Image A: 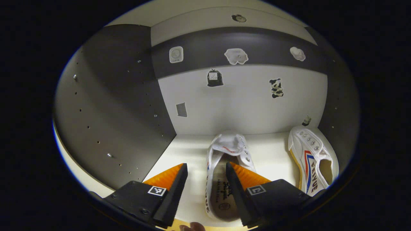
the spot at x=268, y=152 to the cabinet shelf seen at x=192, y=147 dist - 19.9 centimeters.
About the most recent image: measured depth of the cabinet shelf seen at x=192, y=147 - 26.9 centimeters.
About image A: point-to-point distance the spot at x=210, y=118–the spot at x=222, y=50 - 19.8 centimeters.
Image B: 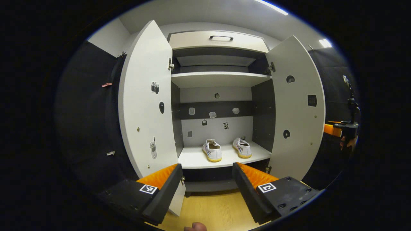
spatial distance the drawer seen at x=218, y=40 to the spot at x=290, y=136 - 59.9 centimeters.
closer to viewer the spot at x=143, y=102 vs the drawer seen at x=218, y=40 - The spot at x=143, y=102.
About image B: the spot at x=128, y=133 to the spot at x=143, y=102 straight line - 8.8 centimeters.
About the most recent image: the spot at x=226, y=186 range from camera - 43.7 centimeters.
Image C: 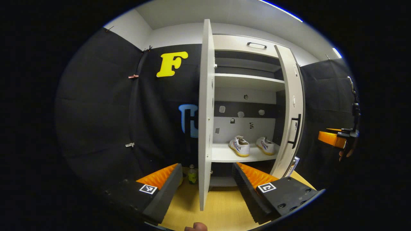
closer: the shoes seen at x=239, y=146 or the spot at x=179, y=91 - The shoes seen at x=239, y=146.
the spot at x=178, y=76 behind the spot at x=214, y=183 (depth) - 36.8 centimeters.
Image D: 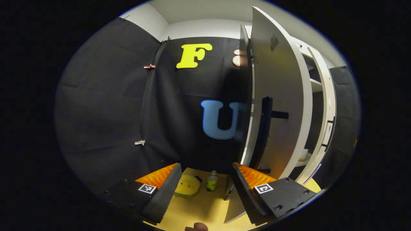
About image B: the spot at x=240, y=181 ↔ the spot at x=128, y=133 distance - 18.9 centimeters.
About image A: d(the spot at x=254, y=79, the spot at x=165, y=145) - 30.1 centimeters.
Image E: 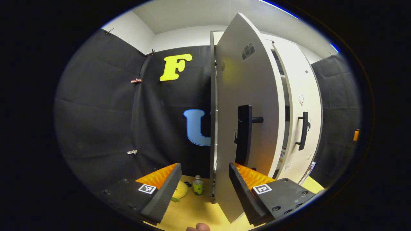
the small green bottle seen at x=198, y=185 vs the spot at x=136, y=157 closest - The small green bottle seen at x=198, y=185.
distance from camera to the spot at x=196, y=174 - 78.2 centimeters.
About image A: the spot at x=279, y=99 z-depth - 19.7 centimeters.
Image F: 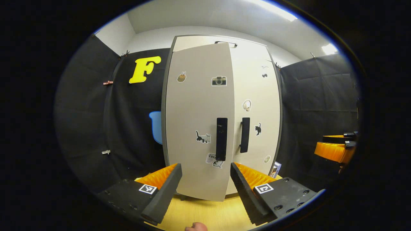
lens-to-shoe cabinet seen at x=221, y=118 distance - 29.7 centimeters.
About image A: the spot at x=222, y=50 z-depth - 17.3 centimeters.
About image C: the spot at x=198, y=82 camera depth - 84.9 centimeters.
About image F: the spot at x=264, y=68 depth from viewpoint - 36.8 centimeters.
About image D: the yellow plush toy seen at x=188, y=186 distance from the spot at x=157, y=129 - 55.4 centimeters.
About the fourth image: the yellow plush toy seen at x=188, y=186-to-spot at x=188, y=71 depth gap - 29.8 centimeters.
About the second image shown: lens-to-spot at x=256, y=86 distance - 58.2 centimeters.
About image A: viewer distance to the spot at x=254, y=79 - 19.2 centimeters.
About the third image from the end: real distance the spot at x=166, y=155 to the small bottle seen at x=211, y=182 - 48.8 centimeters.
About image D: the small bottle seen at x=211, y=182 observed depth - 49.6 centimeters.
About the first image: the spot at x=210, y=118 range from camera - 27.6 centimeters.
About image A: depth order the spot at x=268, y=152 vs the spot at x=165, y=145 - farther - The spot at x=165, y=145.
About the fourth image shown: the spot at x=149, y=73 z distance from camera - 72.5 centimeters.
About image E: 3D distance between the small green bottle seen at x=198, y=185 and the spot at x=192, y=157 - 31.7 centimeters.
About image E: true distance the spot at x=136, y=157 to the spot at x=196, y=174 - 58.2 centimeters.
